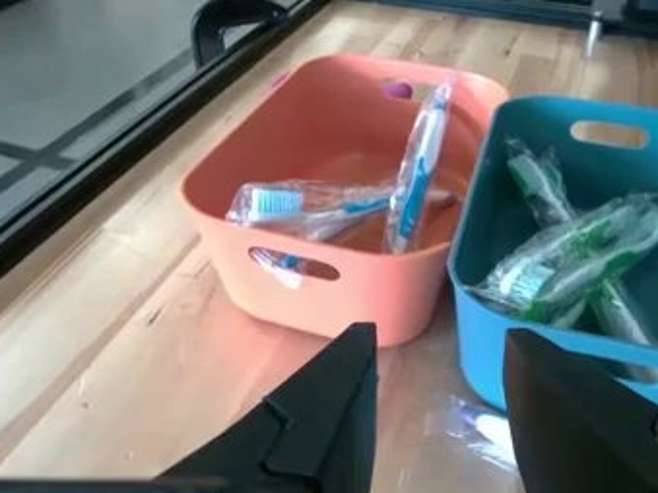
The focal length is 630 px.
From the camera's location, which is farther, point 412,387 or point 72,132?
point 72,132

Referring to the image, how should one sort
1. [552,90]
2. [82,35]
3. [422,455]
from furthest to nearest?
[82,35] > [552,90] > [422,455]

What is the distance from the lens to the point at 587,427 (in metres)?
0.07

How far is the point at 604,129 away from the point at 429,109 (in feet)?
0.38

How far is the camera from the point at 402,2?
30.01 inches

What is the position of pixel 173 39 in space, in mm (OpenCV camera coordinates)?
(-763, -1027, 3207)

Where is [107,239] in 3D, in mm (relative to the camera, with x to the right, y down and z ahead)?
(-146, -4, 432)

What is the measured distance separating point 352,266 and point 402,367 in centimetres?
7.3

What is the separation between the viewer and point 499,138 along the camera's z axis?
0.39 m

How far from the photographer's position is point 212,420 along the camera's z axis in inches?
12.45

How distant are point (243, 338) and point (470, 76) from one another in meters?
0.23

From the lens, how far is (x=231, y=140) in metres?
0.38

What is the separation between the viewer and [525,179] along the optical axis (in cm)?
38.1

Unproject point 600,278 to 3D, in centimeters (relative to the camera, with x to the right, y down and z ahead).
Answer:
(14.9, 1.7, 33.1)

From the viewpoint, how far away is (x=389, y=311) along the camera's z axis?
12.40 inches

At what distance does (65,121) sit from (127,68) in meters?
0.50

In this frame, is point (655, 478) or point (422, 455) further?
point (422, 455)

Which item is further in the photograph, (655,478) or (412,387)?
(412,387)

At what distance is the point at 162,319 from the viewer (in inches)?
14.67

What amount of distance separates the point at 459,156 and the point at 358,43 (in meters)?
0.28

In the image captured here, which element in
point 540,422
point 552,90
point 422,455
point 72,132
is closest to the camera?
point 540,422

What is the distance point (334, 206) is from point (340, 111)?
0.14 m

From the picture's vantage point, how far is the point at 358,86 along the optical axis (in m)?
0.46
